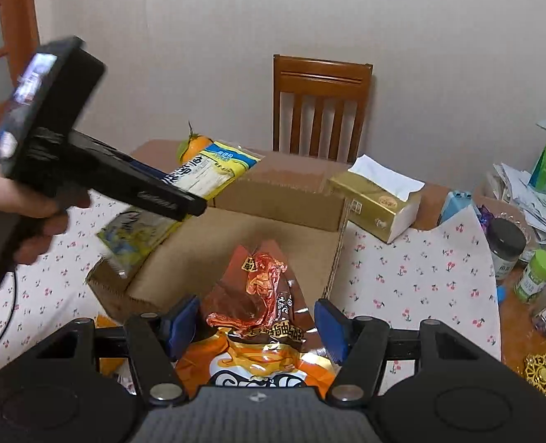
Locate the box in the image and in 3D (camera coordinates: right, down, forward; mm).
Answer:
(280, 205), at (12, -24, 462)

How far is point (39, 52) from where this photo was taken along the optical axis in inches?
5.53

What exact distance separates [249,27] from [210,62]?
0.254m

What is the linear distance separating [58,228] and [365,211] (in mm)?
408

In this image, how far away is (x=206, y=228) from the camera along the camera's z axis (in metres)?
0.460

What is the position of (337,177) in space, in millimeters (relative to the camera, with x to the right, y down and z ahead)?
(105, -72, 494)

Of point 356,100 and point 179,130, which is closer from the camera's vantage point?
point 356,100

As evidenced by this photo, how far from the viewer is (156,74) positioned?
52.65 inches

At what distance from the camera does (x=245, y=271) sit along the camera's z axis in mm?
145

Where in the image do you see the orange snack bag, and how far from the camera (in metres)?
[264, 319], 0.129 metres

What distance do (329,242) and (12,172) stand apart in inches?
15.51

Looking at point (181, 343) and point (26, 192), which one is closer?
point (181, 343)

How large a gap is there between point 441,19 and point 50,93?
1231 millimetres

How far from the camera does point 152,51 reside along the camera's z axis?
1261 mm

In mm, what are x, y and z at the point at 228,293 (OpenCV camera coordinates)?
(-20, 33, 137)

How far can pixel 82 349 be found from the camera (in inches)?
2.47

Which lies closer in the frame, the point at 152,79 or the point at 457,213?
the point at 457,213

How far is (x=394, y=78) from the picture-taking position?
104.2cm

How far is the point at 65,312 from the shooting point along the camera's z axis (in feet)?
1.112
